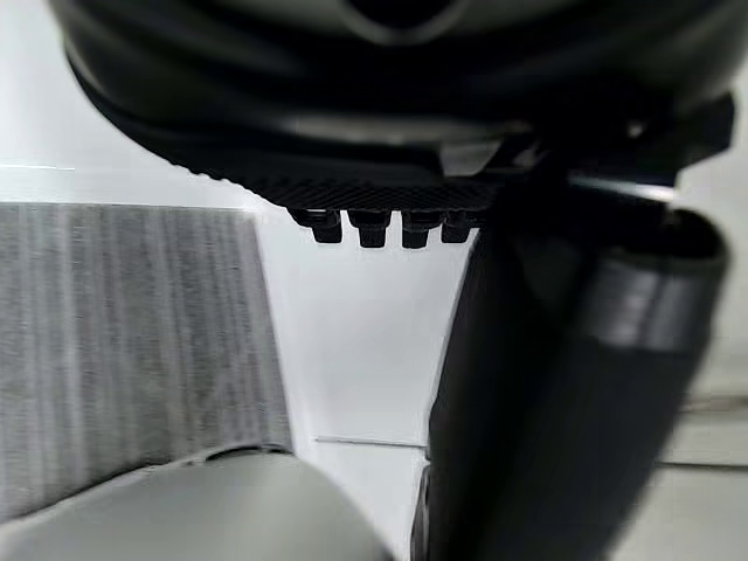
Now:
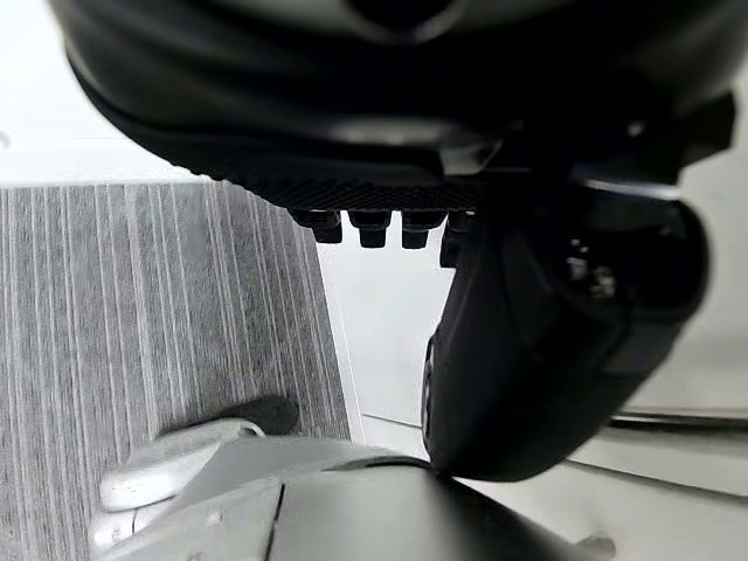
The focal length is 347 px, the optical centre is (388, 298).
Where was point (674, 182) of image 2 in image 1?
on the gripper
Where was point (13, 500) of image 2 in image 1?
out of view
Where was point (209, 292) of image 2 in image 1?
[150, 319]
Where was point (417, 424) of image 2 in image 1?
[380, 437]
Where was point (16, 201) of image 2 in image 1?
out of view
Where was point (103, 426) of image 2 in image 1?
[21, 467]
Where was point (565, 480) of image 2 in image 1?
hidden
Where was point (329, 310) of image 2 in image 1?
[277, 337]
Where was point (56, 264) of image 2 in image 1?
out of view
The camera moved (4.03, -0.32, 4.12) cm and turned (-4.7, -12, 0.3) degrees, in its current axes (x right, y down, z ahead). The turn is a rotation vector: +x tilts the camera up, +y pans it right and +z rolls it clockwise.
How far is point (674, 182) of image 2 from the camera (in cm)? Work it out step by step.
In image 1: it moves with the camera, so can't triangulate
Estimated depth ≈ 5.3 cm
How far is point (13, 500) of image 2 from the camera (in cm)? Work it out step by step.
In image 1: out of view, so can't triangulate
Estimated depth ≈ 44.2 cm
